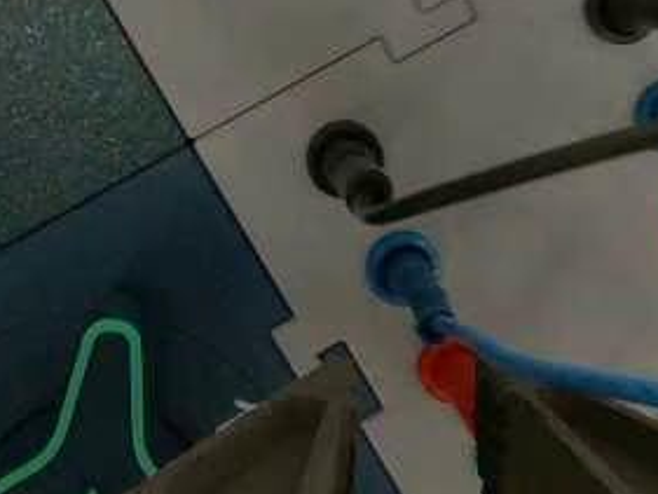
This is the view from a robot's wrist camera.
point x=617, y=357 depth (from camera): 19.0 cm
measured depth of the green knob at x=55, y=471: 16.0 cm
point x=408, y=244 depth estimate: 17.7 cm
point x=549, y=169 range from camera: 17.6 cm
point-to-point distance the green knob at x=55, y=471–point x=190, y=298: 3.6 cm
distance from camera to point x=471, y=15: 16.9 cm
